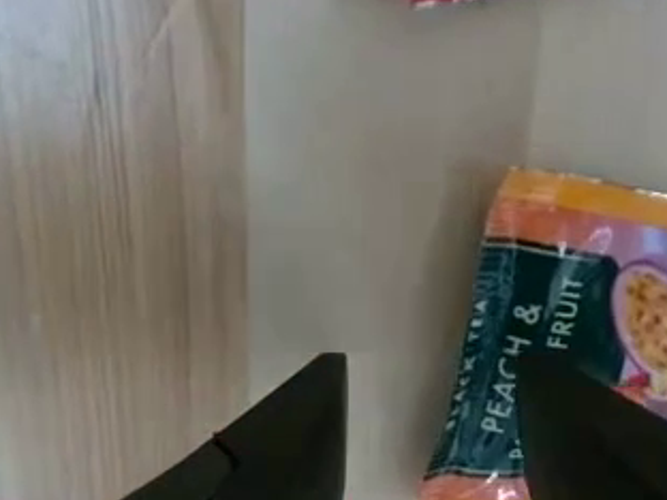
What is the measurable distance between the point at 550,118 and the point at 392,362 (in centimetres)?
4.6

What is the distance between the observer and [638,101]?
10.6 centimetres

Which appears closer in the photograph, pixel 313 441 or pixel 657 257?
pixel 313 441

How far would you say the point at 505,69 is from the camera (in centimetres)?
10.3

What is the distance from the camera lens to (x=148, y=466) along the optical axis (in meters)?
0.115

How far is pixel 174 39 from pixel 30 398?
2.32 inches

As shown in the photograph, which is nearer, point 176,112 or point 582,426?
point 582,426

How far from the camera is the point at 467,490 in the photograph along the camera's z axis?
121mm

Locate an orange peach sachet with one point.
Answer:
[659,336]

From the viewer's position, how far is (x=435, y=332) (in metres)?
0.114

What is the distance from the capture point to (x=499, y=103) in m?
0.104

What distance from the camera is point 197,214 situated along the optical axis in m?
0.105

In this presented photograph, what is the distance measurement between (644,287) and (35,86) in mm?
98

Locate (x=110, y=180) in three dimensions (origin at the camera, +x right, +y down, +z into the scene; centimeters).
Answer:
(-3.2, -1.0, 10.2)

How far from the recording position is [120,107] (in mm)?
99

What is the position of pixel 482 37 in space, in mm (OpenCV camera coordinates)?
(22, -31, 101)

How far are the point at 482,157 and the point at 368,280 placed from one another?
26mm
